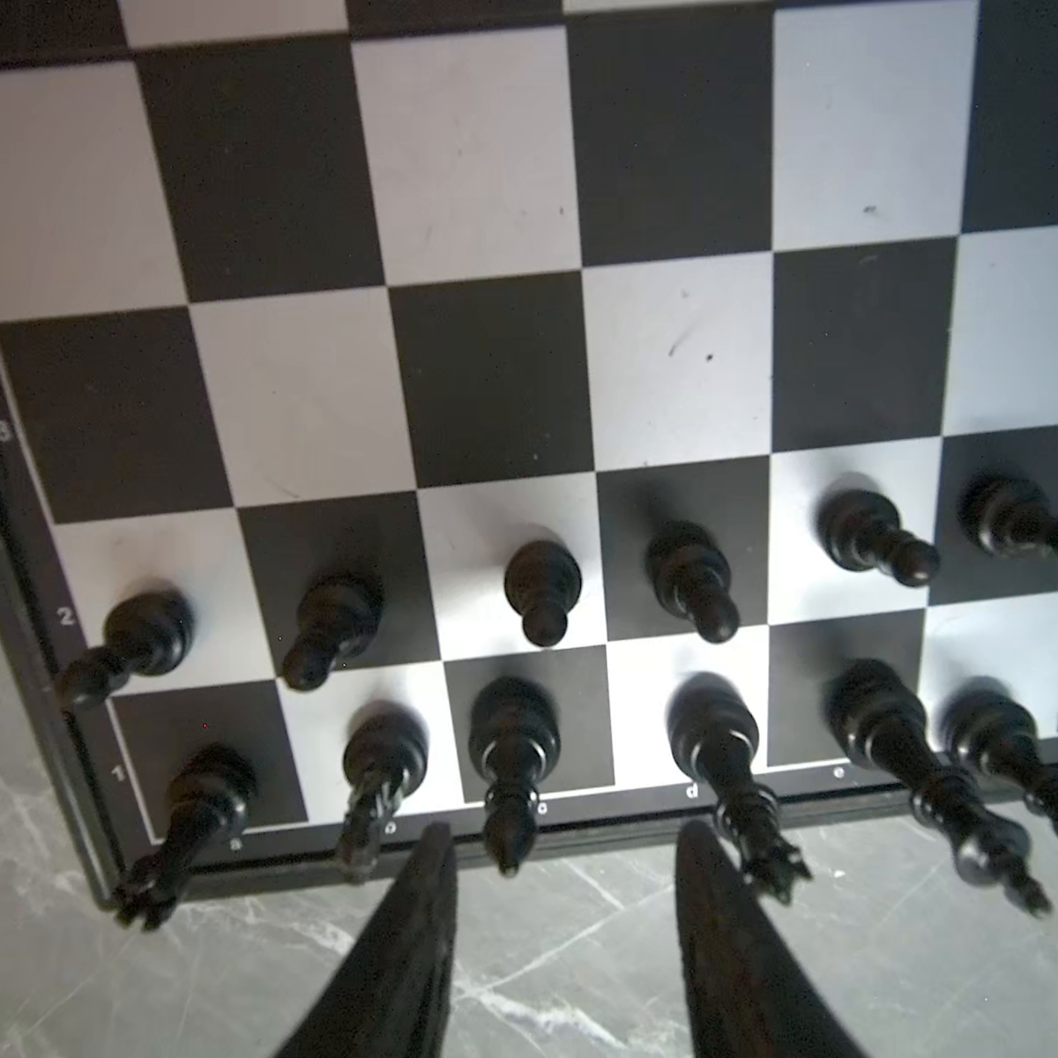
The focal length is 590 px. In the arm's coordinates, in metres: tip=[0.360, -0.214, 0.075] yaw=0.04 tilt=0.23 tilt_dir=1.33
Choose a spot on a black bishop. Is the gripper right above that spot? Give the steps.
Black bishop: at (512, 760)
Where the gripper would land: (552, 730)
Error right in the image ≈ -0.008 m
Error up in the image ≈ -0.003 m
Image right, in the arm's axes = (cos(yaw), sin(yaw)) = (cos(0.04), sin(0.04)) = (0.999, 0.040)
Image up, in the arm's axes = (-sin(yaw), cos(yaw)) = (-0.040, 0.999)
Move = error right × image right + error up × image up = -0.008 × (0.999, 0.040) + (-0.003) × (-0.040, 0.999) = (-0.008, -0.003) m
Goal = tip + move = (0.360, -0.214) + (-0.008, -0.003) = (0.352, -0.217) m
Distance to move = √((-0.008)² + (-0.003)²) = 0.009 m
Lined up (within 0.02 m)? 0.009 < 0.02, so yes
